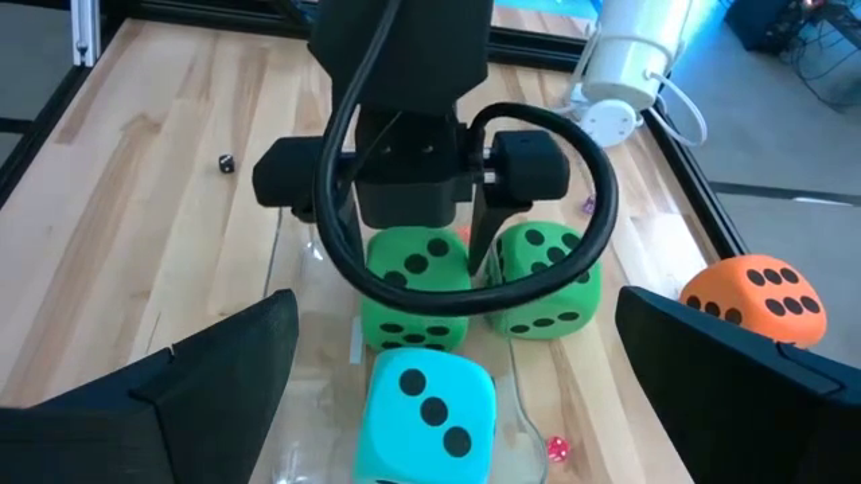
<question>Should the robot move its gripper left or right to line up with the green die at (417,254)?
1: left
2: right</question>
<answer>1</answer>
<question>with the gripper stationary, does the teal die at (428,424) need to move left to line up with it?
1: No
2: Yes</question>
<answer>1</answer>
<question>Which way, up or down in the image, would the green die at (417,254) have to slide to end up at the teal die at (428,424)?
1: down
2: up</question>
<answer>1</answer>
